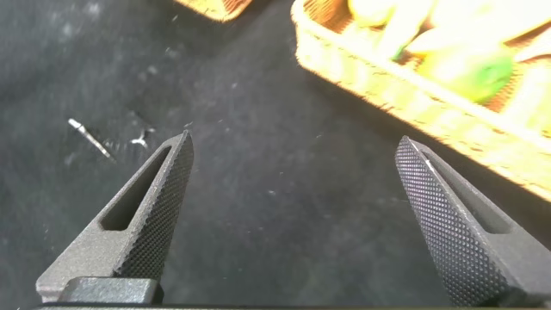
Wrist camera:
the spot at pixel (x=219, y=285) depth - 26.8 cm
closer: the spot at pixel (x=421, y=179) or the spot at pixel (x=27, y=76) - the spot at pixel (x=421, y=179)
distance between the spot at pixel (x=27, y=76) and the spot at pixel (x=505, y=254) - 55.1 cm
nearer of the spot at pixel (x=374, y=14) and the spot at pixel (x=505, y=254) - the spot at pixel (x=505, y=254)
the spot at pixel (x=504, y=243) depth estimate - 7.4 cm
the spot at pixel (x=95, y=295) depth (from camera) - 6.1 cm
true distance the spot at pixel (x=421, y=179) to the spot at pixel (x=374, y=14) - 27.5 cm
line length the spot at pixel (x=504, y=243) to the spot at pixel (x=219, y=285) - 24.6 cm
